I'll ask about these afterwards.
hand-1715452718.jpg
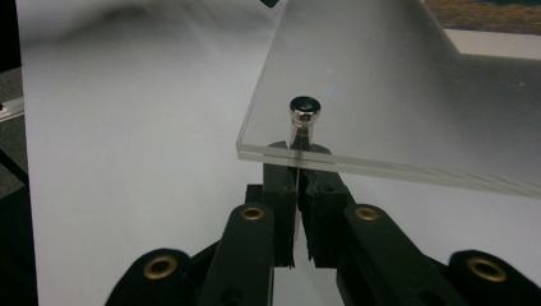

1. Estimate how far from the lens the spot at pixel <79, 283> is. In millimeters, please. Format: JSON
{"answer_mm": 121}
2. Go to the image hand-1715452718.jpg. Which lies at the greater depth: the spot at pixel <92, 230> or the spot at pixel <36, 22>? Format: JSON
{"answer": "spot at pixel <36, 22>"}
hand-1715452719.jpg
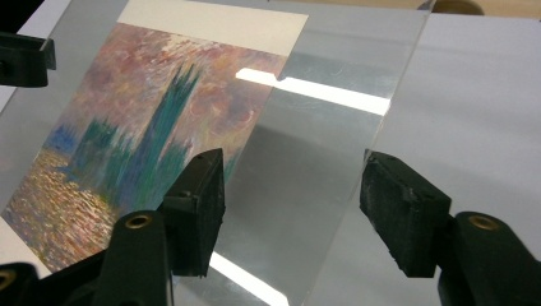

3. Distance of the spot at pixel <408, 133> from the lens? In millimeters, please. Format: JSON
{"answer_mm": 171}
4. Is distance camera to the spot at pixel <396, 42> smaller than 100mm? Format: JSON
{"answer": false}
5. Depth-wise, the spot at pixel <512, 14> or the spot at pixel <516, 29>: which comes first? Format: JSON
{"answer": "spot at pixel <516, 29>"}
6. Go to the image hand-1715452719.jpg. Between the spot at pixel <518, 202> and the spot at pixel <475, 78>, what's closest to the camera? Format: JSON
{"answer": "spot at pixel <518, 202>"}
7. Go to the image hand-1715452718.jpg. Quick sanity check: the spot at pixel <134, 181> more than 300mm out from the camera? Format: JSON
{"answer": false}
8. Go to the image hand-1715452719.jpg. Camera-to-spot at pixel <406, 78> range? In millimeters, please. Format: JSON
{"answer_mm": 185}
